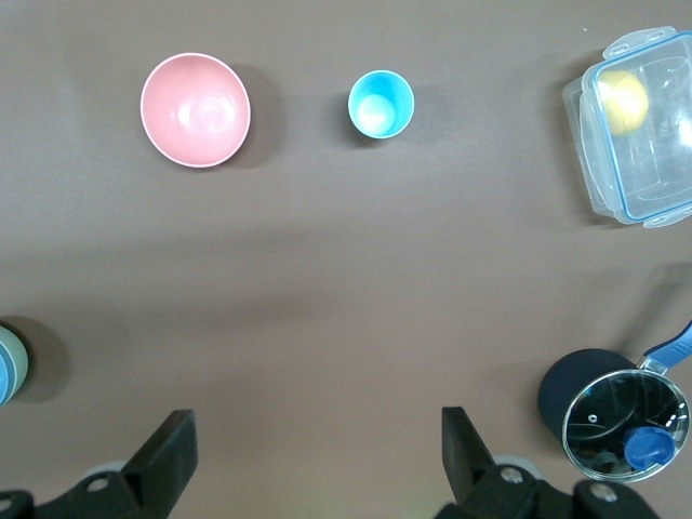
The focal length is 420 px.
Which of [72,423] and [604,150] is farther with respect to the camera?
[72,423]

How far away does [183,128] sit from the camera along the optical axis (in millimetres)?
549

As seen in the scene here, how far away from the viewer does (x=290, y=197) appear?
0.582 metres

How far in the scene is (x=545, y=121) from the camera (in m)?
0.564

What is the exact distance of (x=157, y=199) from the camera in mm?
581

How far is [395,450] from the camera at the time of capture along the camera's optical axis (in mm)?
661

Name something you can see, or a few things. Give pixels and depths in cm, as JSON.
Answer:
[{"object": "black pot", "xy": [617, 410], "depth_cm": 58.5}]

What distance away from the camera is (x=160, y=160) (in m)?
0.571

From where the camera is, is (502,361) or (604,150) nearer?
(604,150)

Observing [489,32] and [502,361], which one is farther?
[502,361]

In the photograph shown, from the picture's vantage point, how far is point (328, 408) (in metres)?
0.645

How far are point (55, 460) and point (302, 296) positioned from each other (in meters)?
0.482

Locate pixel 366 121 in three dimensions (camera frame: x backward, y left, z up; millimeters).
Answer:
(-561, -23, 187)

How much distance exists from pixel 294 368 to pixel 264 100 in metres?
0.386

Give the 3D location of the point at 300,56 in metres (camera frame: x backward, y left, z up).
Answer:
(-0.546, 0.064, 0.268)

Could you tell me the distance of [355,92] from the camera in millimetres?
506

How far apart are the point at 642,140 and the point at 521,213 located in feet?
0.542

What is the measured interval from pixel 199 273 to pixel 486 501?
0.566 meters
